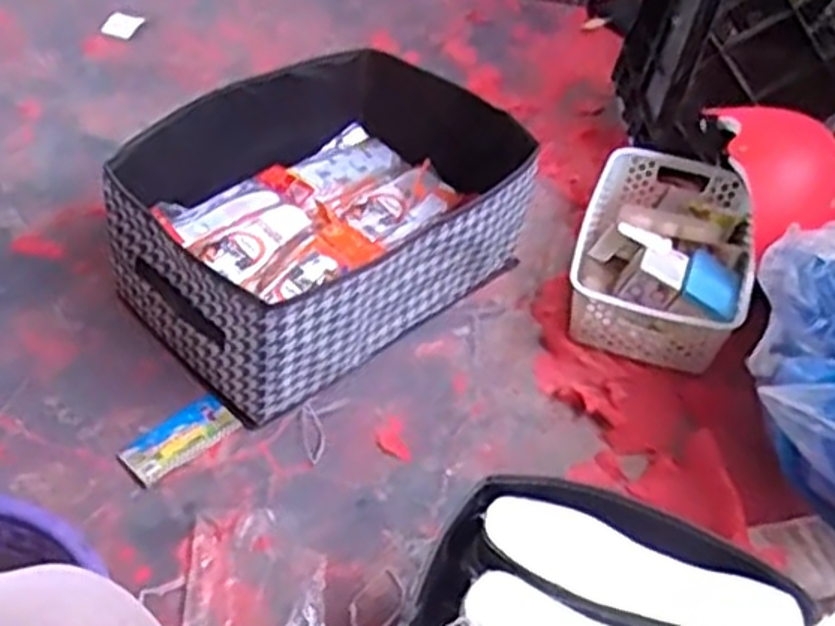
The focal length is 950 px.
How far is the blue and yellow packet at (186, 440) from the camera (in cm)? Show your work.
Edges: (129, 471), (227, 408)
Actual size ≈ 12.3 cm
Apparent size = √((227 - 129)² + (471 - 408)²) = 117 px
Depth = focal length × actual size / apparent size = 950 × 12.3 / 117 = 99.9 cm
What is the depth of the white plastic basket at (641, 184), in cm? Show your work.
Edges: (661, 152), (661, 367)
Actual size ≈ 26.5 cm
Apparent size = 367 - 152 = 215 px
Depth = focal length × actual size / apparent size = 950 × 26.5 / 215 = 117.1 cm
